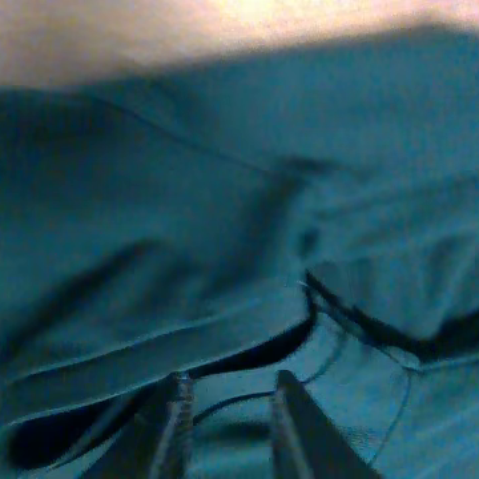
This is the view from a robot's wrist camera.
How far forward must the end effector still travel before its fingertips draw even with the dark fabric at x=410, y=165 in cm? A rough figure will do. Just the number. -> 15
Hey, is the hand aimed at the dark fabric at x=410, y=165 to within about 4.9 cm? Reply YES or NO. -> NO
